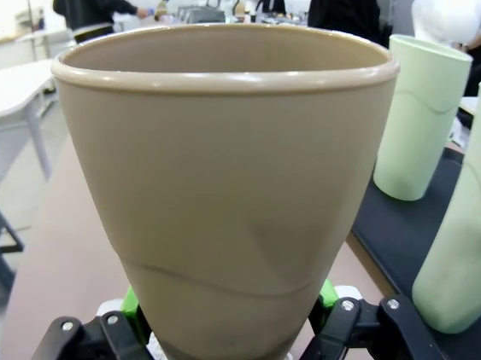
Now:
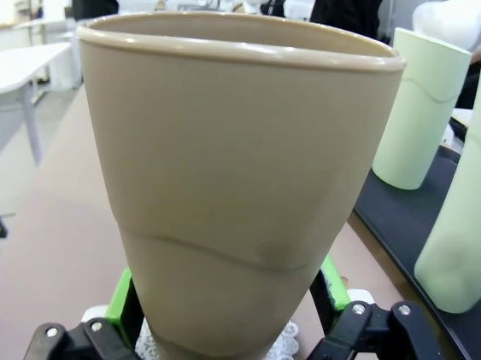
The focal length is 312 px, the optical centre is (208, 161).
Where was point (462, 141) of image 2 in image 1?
[469, 130]
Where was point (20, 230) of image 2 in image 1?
[27, 266]
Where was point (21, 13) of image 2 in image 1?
[23, 25]
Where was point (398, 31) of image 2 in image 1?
[392, 38]
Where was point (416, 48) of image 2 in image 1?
[410, 56]
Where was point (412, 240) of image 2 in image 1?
[410, 257]
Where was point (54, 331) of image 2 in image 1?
on the gripper
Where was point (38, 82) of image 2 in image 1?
[45, 92]
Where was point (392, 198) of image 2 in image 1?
[392, 211]
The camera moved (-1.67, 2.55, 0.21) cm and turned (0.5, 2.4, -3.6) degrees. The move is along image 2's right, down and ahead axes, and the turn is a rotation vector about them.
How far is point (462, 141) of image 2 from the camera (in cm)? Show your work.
In image 1: (469, 130)
Lens distortion: too large to triangulate
Depth: about 78.5 cm
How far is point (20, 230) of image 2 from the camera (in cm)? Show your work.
In image 1: (27, 266)
Lens distortion: too large to triangulate
Depth: about 21.6 cm
